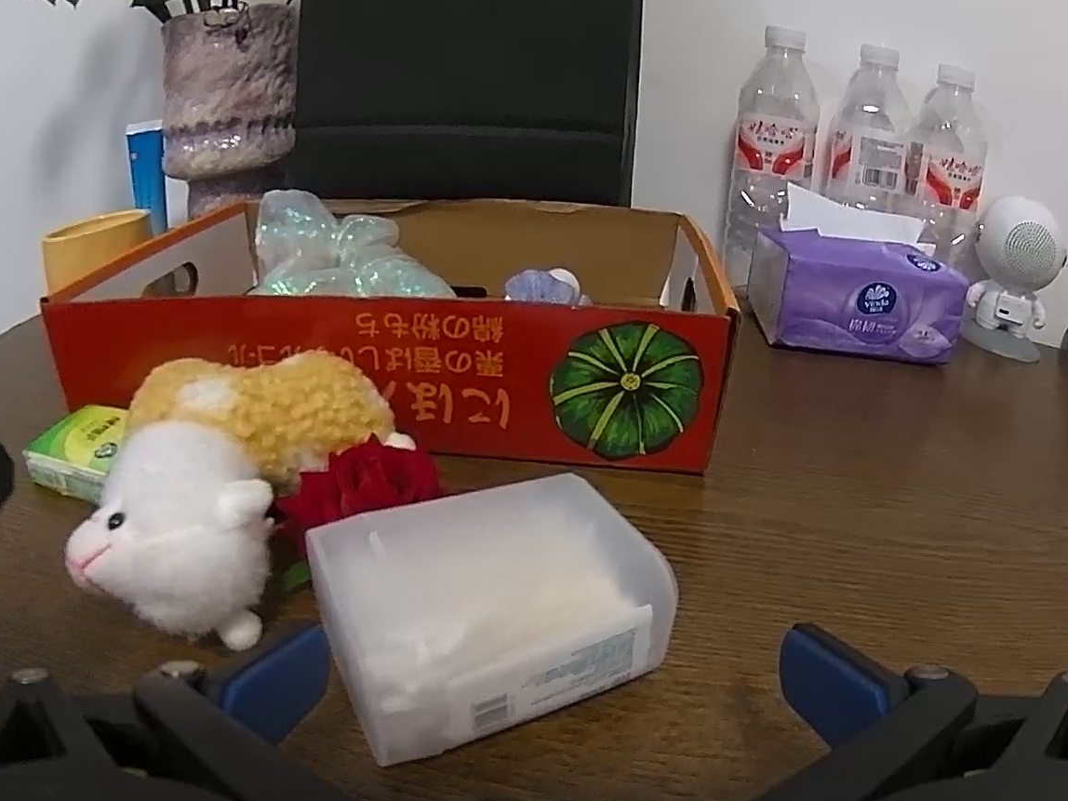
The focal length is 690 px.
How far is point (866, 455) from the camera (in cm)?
31.8
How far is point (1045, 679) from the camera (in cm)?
18.8
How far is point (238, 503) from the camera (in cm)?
18.0
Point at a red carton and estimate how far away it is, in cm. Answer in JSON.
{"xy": [390, 375], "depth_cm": 27.6}
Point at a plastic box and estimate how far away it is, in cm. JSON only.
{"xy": [492, 603], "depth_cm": 16.4}
